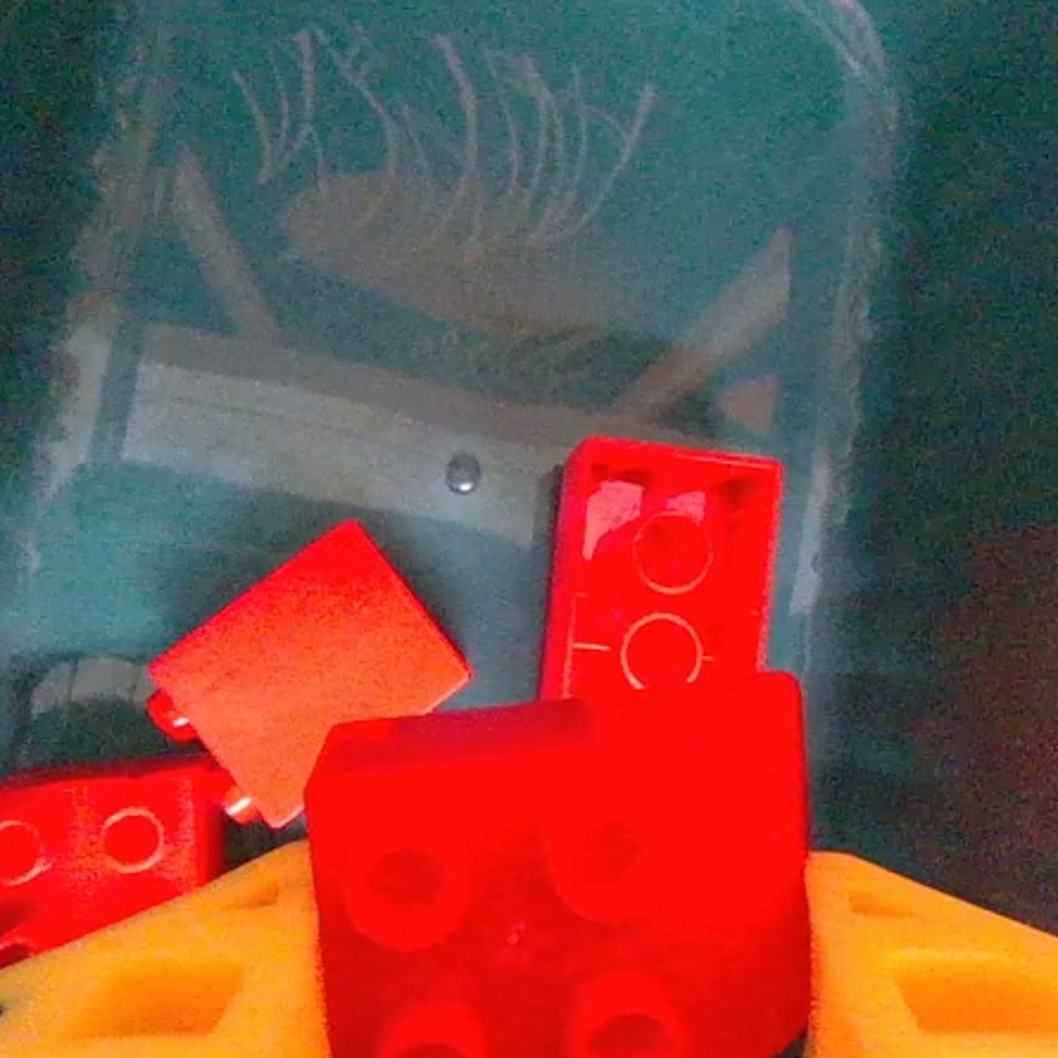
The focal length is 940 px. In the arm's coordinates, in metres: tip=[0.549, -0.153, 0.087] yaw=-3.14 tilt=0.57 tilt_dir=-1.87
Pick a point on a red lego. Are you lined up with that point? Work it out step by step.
Red lego: pixel (555, 904)
Spot straight below the gripper: (563, 906)
Gap right in the image ≈ -0.004 m
Gap up in the image ≈ 0.006 m
Image right, in the arm's axes = (cos(yaw), sin(yaw)) = (cos(-3.14), sin(-3.14)) = (-1.000, -0.002)
Image up, in the arm's axes = (-sin(yaw), cos(yaw)) = (0.002, -1.000)
Move = gap right · image right + gap up · image up = -0.004 · (-1.000, -0.002) + 0.006 · (0.002, -1.000) = (0.004, -0.006) m
New position = tip + move = (0.549, -0.153) + (0.004, -0.006) = (0.553, -0.159) m
Length of the move = √(0.004² + (-0.006)²) = 0.007 m
Lined up (within 0.02 m)? 0.007 < 0.02, so yes
